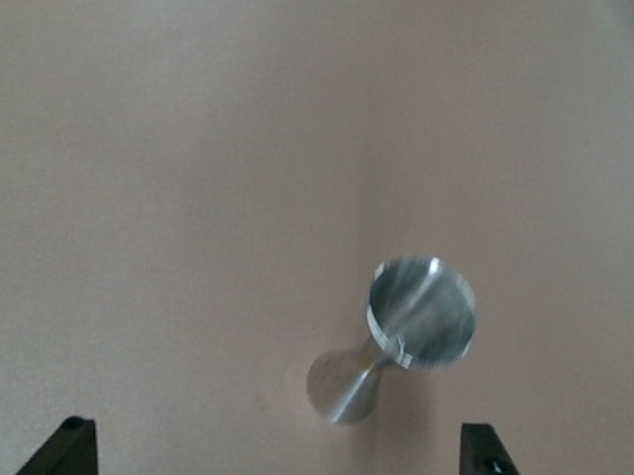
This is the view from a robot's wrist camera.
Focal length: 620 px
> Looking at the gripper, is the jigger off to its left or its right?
Right!
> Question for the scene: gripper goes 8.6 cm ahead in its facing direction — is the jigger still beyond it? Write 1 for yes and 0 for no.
1
